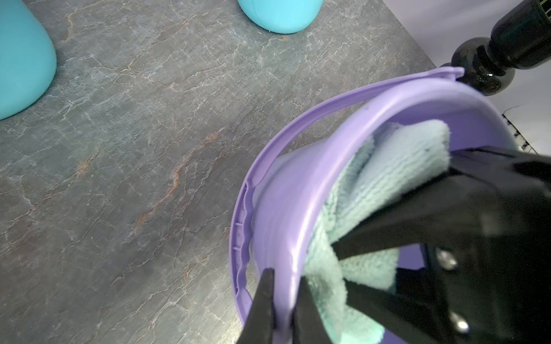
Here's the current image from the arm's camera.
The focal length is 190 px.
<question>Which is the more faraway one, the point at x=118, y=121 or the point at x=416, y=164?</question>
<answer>point at x=118, y=121</answer>
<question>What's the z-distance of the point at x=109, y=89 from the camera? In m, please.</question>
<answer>0.28</answer>
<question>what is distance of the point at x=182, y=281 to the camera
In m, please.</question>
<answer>0.24</answer>
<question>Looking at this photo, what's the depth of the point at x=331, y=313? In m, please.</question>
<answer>0.07</answer>
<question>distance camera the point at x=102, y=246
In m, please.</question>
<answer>0.23</answer>
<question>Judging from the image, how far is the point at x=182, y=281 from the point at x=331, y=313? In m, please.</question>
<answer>0.23</answer>
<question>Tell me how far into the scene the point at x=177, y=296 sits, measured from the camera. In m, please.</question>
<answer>0.24</answer>
